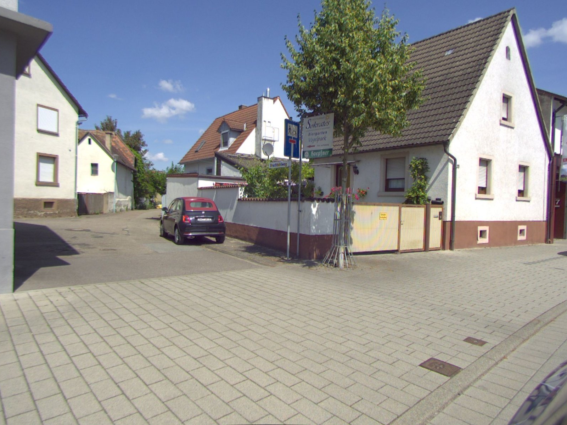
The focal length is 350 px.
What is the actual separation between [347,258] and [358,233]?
1.12 m

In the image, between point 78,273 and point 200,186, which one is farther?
point 200,186

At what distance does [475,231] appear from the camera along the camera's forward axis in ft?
42.3

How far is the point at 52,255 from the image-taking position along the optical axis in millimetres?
8082

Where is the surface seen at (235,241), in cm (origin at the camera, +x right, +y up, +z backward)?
(-164, -96, -1187)

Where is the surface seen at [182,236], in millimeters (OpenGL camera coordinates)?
(-3185, -727, -10985)

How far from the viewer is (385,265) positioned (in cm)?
858

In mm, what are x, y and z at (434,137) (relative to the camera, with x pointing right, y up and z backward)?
(5399, 2595, -12783)

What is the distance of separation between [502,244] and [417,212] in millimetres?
5165

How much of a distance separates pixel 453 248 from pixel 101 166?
2754 cm

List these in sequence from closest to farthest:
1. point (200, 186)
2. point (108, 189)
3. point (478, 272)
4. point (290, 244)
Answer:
point (478, 272)
point (290, 244)
point (200, 186)
point (108, 189)

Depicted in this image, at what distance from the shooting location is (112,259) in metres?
7.88

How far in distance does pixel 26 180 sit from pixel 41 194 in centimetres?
112

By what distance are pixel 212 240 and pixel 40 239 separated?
17.3 ft

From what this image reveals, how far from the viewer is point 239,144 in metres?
24.5

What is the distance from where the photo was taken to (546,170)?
16.1 m

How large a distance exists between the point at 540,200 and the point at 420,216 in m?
8.26

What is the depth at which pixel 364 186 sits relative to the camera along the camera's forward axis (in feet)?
47.7

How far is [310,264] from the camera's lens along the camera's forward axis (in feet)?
27.0

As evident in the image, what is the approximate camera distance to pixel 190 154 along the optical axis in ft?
101

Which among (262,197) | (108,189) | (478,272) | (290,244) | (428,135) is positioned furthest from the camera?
(108,189)

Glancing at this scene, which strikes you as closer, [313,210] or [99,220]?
[313,210]
